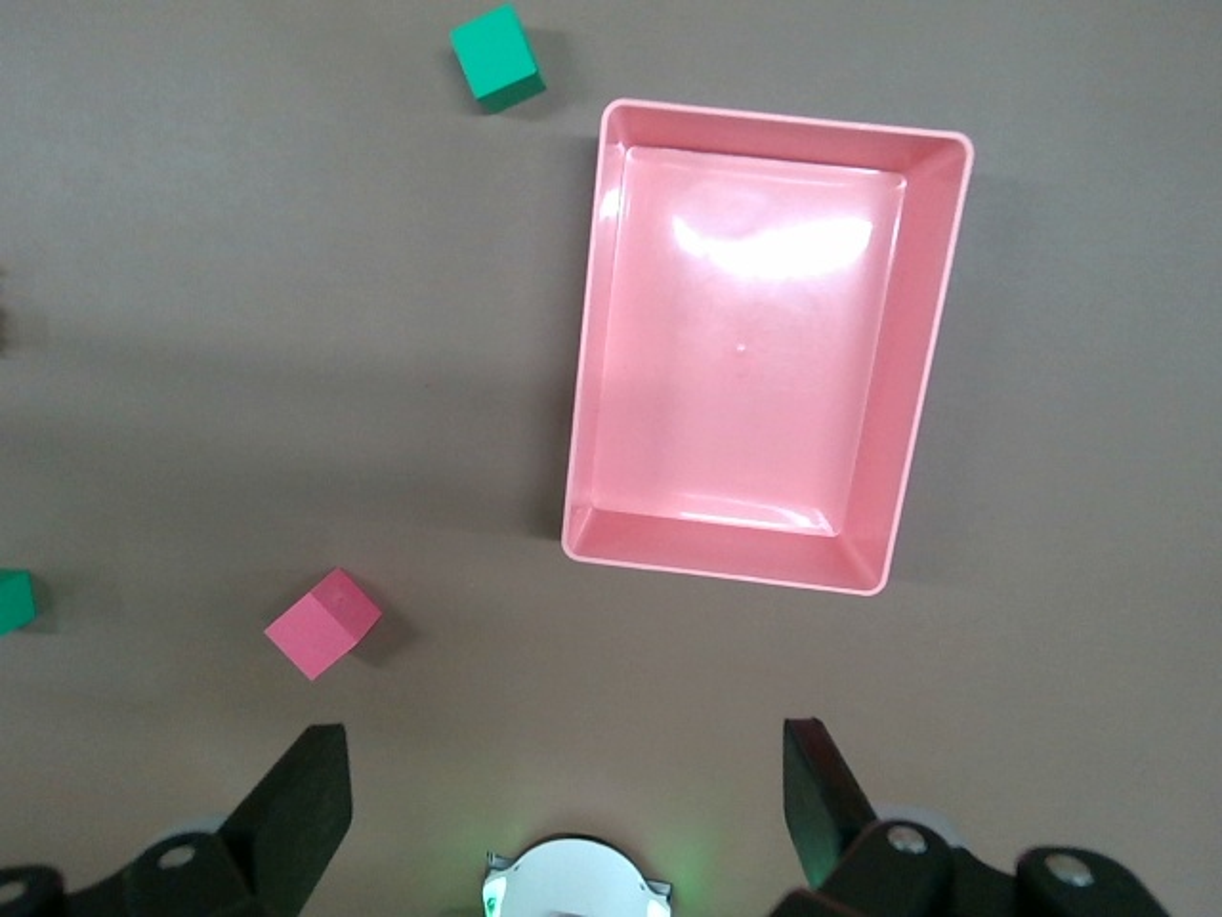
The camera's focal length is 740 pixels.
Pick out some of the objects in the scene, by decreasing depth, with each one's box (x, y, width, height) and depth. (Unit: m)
green cube: [0, 569, 36, 65]; 0.688 m
pink cube: [265, 567, 117, 113]; 0.631 m
pink plastic tray: [563, 101, 409, 493]; 0.594 m
green cube: [451, 6, 95, 107]; 0.520 m

